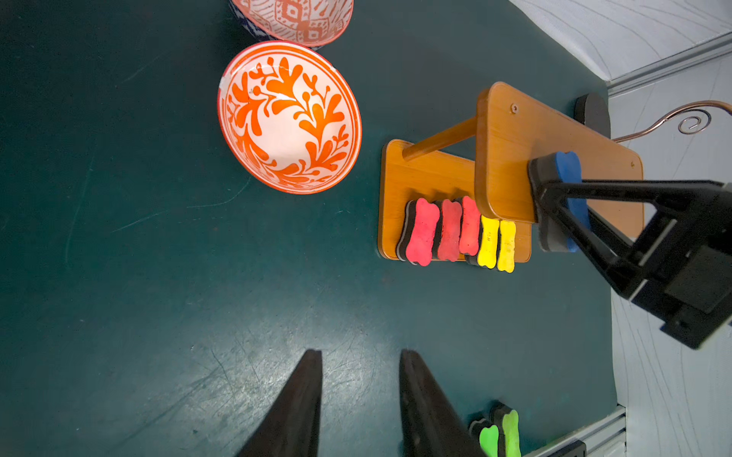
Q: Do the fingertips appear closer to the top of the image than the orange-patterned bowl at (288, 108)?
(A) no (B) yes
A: (A) no
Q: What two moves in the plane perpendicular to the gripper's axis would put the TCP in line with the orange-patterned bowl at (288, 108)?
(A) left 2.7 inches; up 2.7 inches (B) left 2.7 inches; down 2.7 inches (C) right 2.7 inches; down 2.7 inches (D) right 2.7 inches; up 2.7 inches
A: (A) left 2.7 inches; up 2.7 inches
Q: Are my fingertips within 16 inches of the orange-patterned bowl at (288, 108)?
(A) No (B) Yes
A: (B) Yes
